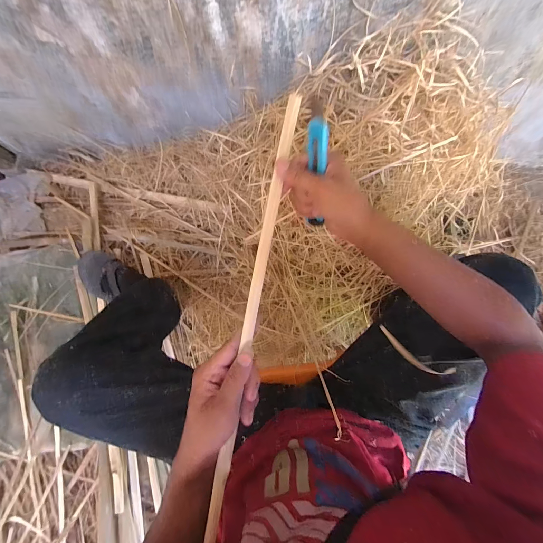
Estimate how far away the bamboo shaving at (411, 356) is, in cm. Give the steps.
Endpoints: (379, 327), (455, 371)
Real size: about 12.9 cm
Apparent size = sqrt((455 - 379)^2 + (371 - 327)^2) = 88 px
Focal length: about 280 px
Depth = focal length * real size / apparent size = 280 * 12.9 / 88 = 41.0 cm
